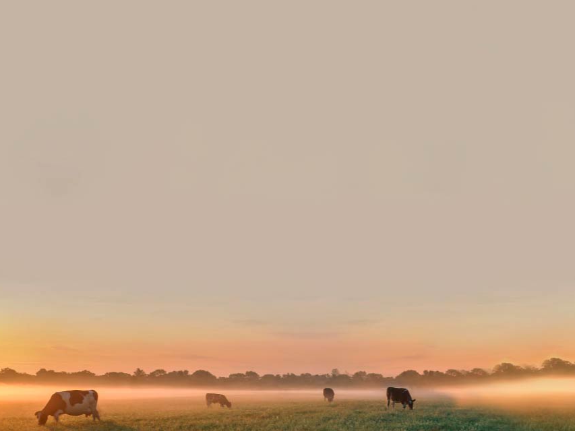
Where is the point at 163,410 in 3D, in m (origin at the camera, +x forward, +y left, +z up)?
(49.08, 13.42, -21.12)

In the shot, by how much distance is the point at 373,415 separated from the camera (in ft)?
138

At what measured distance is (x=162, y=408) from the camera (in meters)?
53.3

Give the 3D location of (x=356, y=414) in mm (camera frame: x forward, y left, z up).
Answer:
(42491, -6104, -17957)

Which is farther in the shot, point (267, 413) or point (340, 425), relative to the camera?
point (267, 413)

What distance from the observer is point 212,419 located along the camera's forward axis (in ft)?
127

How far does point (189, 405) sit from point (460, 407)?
34791mm

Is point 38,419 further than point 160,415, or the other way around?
point 160,415

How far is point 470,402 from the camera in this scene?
6965cm

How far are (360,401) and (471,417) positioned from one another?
32020 mm

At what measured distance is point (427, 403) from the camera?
64.1m

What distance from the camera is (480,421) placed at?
126 ft

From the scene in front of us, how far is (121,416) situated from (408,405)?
3039 centimetres

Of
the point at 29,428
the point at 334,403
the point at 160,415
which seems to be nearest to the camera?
the point at 29,428

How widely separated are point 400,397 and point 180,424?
1054 inches

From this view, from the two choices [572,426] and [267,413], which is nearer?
[572,426]

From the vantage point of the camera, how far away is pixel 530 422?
38.9 metres

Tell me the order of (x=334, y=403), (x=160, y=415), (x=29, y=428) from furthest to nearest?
(x=334, y=403)
(x=160, y=415)
(x=29, y=428)

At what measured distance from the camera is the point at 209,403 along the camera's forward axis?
61432 mm

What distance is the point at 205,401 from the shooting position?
252ft

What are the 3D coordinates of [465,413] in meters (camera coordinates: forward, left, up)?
(45.18, -16.45, -18.63)

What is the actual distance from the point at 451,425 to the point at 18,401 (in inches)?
2681

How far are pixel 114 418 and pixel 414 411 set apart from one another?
92.2 feet
